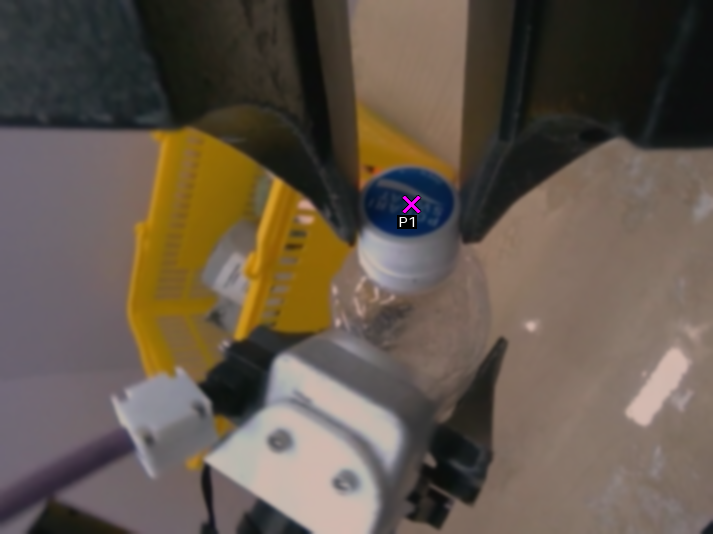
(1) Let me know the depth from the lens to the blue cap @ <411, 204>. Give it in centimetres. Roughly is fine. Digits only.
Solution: 14
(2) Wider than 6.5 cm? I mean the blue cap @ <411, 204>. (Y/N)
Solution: N
